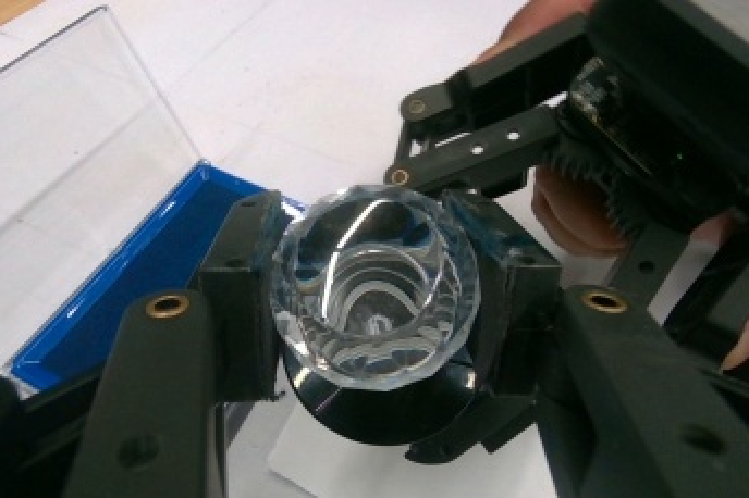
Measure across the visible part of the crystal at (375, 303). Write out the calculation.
Physical size ~ 4.0 cm
Edge pixels: (375, 185), (375, 390)
Size in pixels = 390 - 185 = 205 px
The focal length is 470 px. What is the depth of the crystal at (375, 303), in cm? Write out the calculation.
Distance from the camera = focal length * physical size / size in pixels = 470 * 4.0 / 205 = 9.2 cm
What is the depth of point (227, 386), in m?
0.086
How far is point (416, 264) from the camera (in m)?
0.092
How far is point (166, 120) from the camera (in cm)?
23.5
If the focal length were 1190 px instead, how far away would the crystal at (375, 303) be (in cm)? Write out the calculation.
Distance from the camera = focal length * physical size / size in pixels = 1190 * 4.0 / 205 = 23.2 cm
